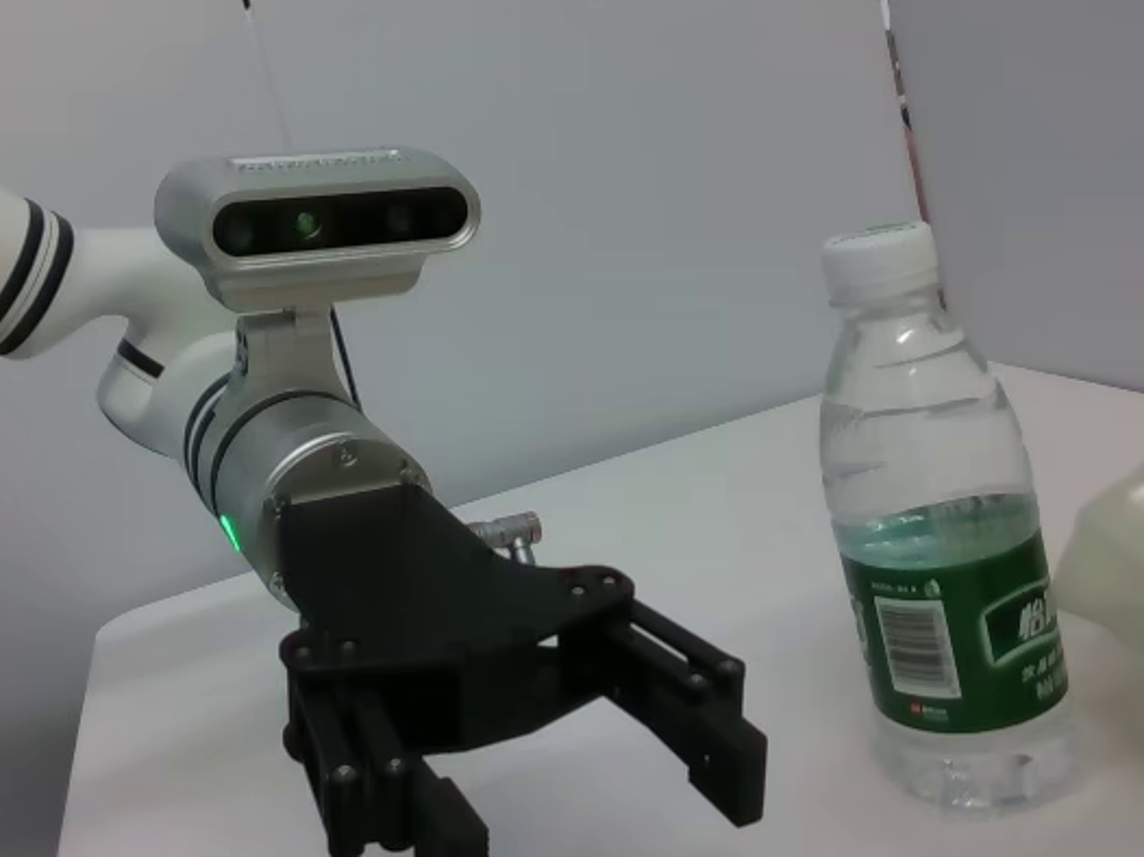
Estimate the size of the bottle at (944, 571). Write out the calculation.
Real size ≈ 17.9 cm
Opposite edges: (879, 226), (989, 810)
Size in pixels = √((989 − 879)² + (810 − 226)²) = 594 px
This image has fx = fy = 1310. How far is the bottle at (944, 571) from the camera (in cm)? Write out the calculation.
Depth = focal length × real size ÷ size in pixels = 1310 × 17.9 ÷ 594 = 39.5 cm
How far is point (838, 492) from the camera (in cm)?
40.9
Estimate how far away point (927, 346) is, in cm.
39.1
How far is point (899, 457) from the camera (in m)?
0.39
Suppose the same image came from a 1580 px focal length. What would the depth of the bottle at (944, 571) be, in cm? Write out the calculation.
Depth = focal length × real size ÷ size in pixels = 1580 × 17.9 ÷ 594 = 47.6 cm
